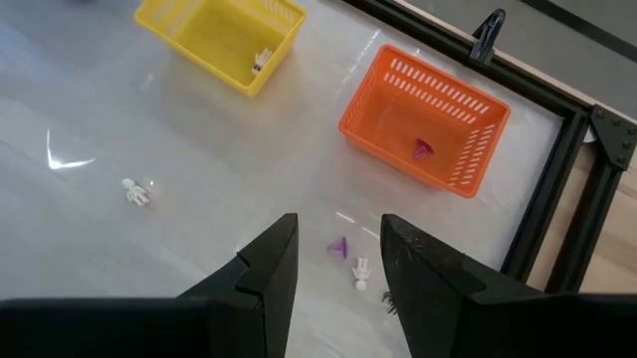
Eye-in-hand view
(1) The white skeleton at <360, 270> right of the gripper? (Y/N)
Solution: Y
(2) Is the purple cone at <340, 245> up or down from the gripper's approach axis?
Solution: down
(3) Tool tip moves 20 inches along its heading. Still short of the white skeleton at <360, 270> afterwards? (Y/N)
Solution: N
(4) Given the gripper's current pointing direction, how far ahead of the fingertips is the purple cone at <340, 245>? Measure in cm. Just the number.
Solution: 21.4
